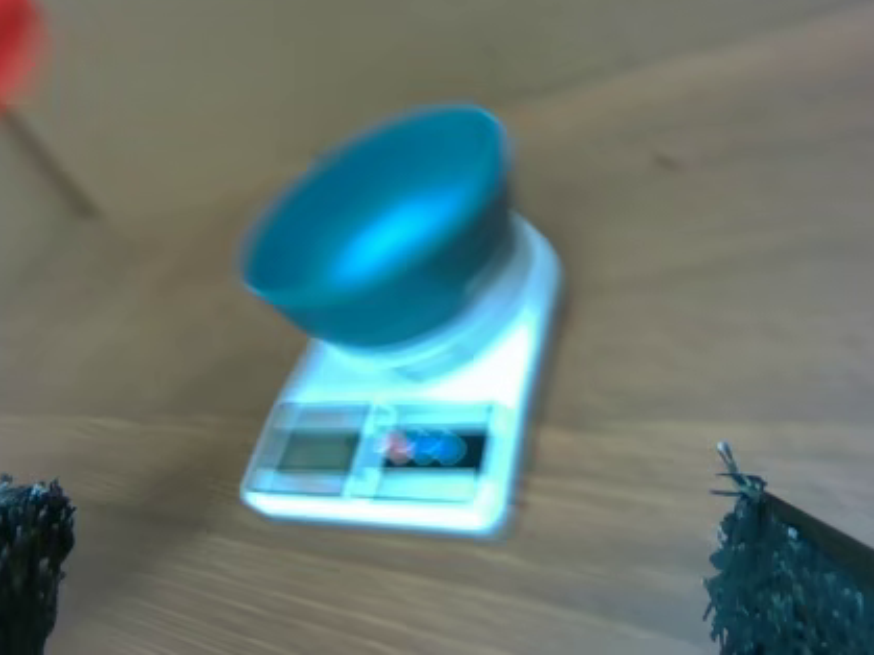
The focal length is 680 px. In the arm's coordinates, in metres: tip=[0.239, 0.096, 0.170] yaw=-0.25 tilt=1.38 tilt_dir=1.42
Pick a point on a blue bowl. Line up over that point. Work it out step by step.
Blue bowl: pixel (376, 240)
Going straight down, the gripper lands: below the picture
Error right in the picture ≈ -0.092 m
Error up in the picture ≈ 0.325 m
Picture right, in the arm's axes = (cos(yaw), sin(yaw)) = (cos(-0.25), sin(-0.25)) = (0.969, -0.247)
Picture up, in the arm's axes = (-sin(yaw), cos(yaw)) = (0.247, 0.969)
Move = error right * picture right + error up * picture up = -0.092 * (0.969, -0.247) + 0.325 * (0.247, 0.969) = (-0.009, 0.338) m
Target = tip + move = (0.239, 0.096) + (-0.009, 0.338) = (0.230, 0.434) m
Distance to move = sqrt((-0.009)^2 + 0.338^2) = 0.338 m
Lined up to begin with (within 0.02 m)? 0.338 >= 0.02, so no
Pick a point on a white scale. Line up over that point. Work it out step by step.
White scale: pixel (391, 443)
Going straight down, the gripper lands: below the picture
Error right in the picture ≈ -0.091 m
Error up in the picture ≈ 0.173 m
Picture right, in the arm's axes = (cos(yaw), sin(yaw)) = (cos(-0.25), sin(-0.25)) = (0.969, -0.247)
Picture up, in the arm's axes = (-sin(yaw), cos(yaw)) = (0.247, 0.969)
Move = error right * picture right + error up * picture up = -0.091 * (0.969, -0.247) + 0.173 * (0.247, 0.969) = (-0.045, 0.190) m
Target = tip + move = (0.239, 0.096) + (-0.045, 0.190) = (0.194, 0.286) m
Distance to move = sqrt((-0.045)^2 + 0.190^2) = 0.195 m
Lined up to begin with (within 0.02 m)? 0.195 >= 0.02, so no
